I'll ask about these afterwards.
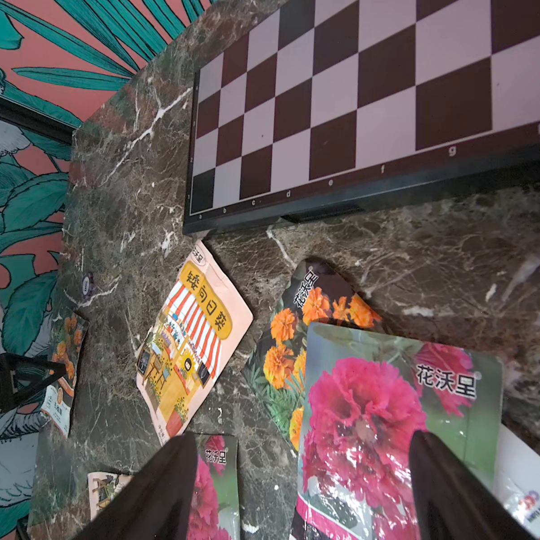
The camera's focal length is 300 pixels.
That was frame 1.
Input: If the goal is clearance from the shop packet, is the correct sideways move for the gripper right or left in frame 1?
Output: Left.
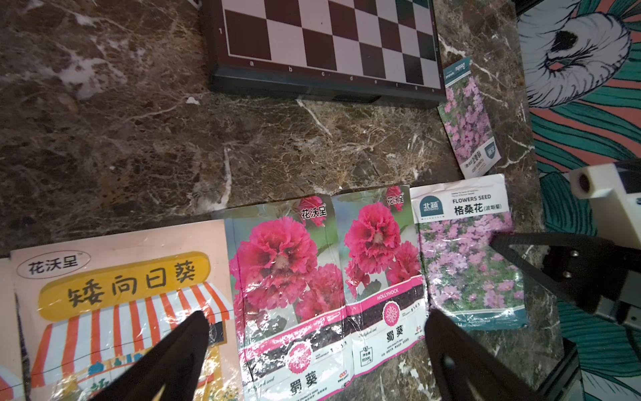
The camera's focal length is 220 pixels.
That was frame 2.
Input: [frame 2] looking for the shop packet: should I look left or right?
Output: Left.
